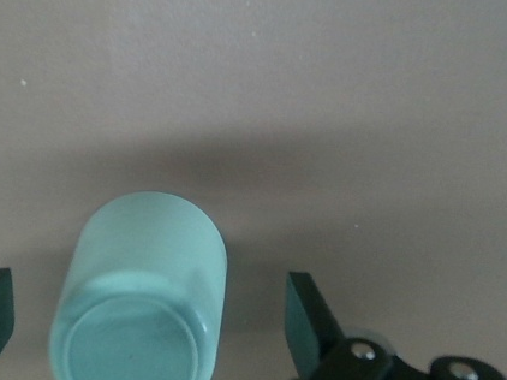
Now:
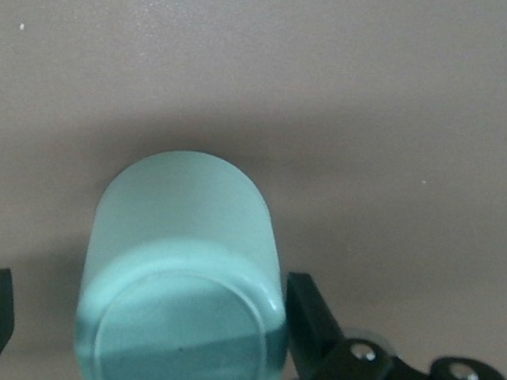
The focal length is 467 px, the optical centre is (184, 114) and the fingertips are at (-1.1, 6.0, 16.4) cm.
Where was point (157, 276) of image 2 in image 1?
[115, 300]
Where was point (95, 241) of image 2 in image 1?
[75, 262]
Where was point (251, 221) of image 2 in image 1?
[196, 256]
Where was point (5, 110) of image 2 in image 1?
[6, 151]
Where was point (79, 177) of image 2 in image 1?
[70, 203]
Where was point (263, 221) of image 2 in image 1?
[216, 252]
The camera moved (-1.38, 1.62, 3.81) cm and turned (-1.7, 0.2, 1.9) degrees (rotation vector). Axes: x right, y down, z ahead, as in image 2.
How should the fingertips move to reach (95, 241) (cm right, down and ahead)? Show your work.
Same point in image 1: (75, 262)
Lens distortion: small
Corrected for the turn = (75, 262) rotated by (1.7, -0.2, -1.9) degrees = (79, 251)
Disparity in x = 79 − 95 = -16 px
Pixels from centre = 79 − 184 = -105 px
Depth = (focal length × move right − pixels from centre × move ahead) ÷ disparity = (467 × (-1.38) − (-105) × 3.81) ÷ (-16) = (-644.46 − (-400.05)) ÷ (-16) = -244.41 ÷ (-16) = 15.3 cm
Right of the camera = (x − centre x) × depth ÷ focal length = (95 − 184) × 15.3 ÷ 467 = -2.9 cm
Down from the camera = (y − centre y) × depth ÷ focal length = (241 − 114) × 15.3 ÷ 467 = 4.2 cm
From the fingertips = (right, down, depth) − fingertips = (-2.9, 4.2, 15.3) − (-1.1, 6.0, 16.4) = (-1.8, -1.8, -1.1) cm
Between the fingers? no
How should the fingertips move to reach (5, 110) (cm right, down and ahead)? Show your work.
Same point in image 1: (6, 151)
Lens distortion: small
Corrected for the turn = (6, 151) rotated by (1.7, -0.2, -1.9) degrees = (6, 143)
Disparity in y = 143 − 110 = 33 px
Pixels from centre = 143 − 114 = 29 px
Depth = (focal length × move down − pixels from centre × move ahead) ÷ disparity = (467 × 1.62 − 29 × 3.81) ÷ 33 = (756.54 − 110.49) ÷ 33 = 646.05 ÷ 33 = 19.6 cm
Right of the camera = (x − centre x) × depth ÷ focal length = (5 − 184) × 19.6 ÷ 467 = -7.5 cm
Down from the camera = (y − centre y) × depth ÷ focal length = (110 − 114) × 19.6 ÷ 467 = -0.2 cm
From the fingertips = (right, down, depth) − fingertips = (-7.5, -0.2, 19.6) − (-1.1, 6.0, 16.4) = (-6.4, -6.2, 3.2) cm
Between the fingers? no
